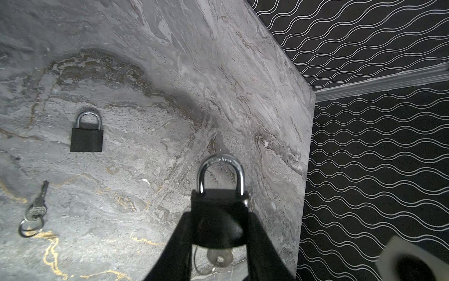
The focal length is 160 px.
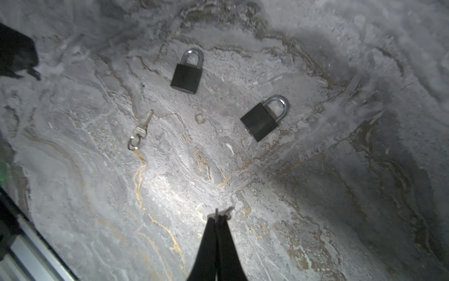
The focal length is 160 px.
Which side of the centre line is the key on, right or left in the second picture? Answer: Left.
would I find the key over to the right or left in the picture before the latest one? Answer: Left.
